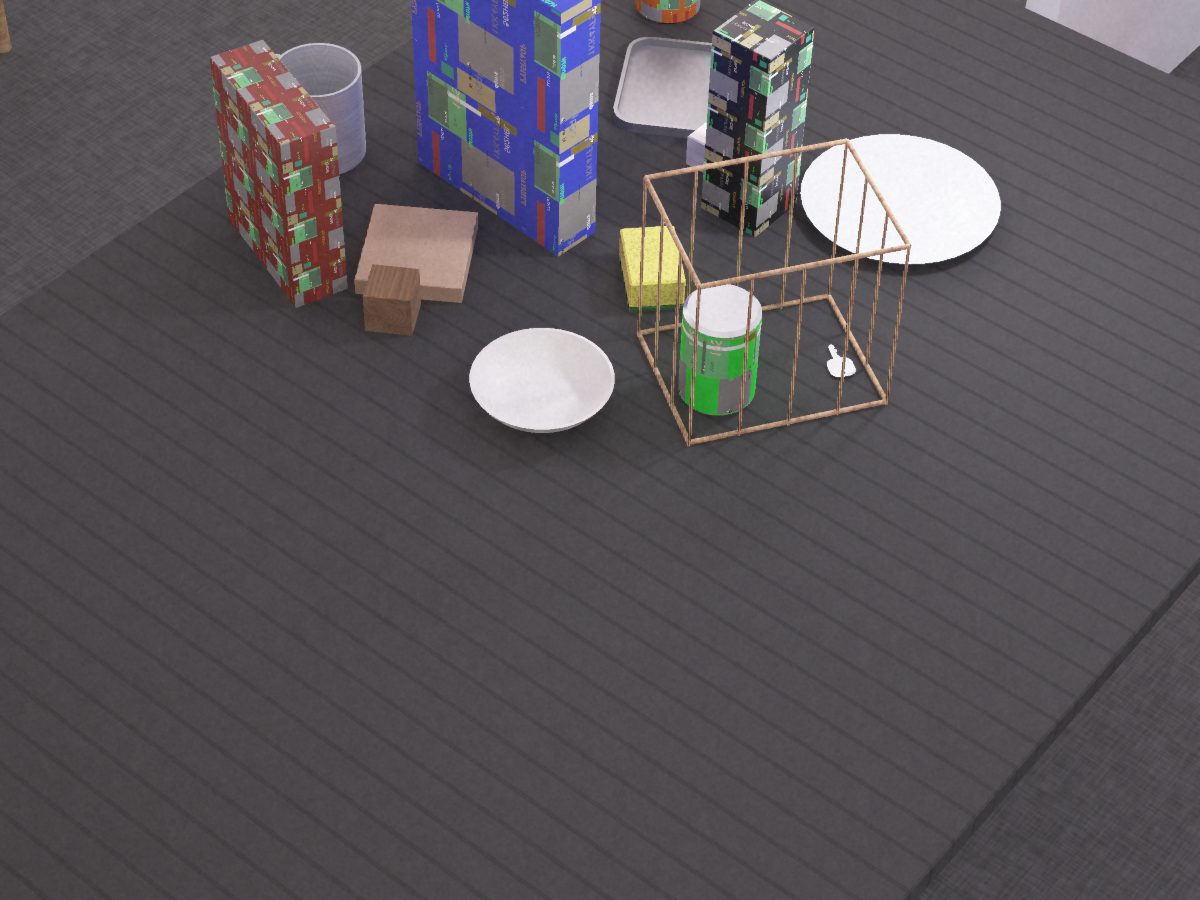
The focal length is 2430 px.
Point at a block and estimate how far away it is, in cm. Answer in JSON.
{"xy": [392, 299], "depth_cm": 235.7}
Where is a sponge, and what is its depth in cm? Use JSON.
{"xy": [650, 269], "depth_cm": 240.6}
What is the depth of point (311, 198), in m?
2.328
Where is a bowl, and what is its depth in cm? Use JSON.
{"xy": [542, 379], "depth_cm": 234.5}
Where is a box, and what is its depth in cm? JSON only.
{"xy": [756, 113], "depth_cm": 239.3}
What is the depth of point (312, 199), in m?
2.330
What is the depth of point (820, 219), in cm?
250.1
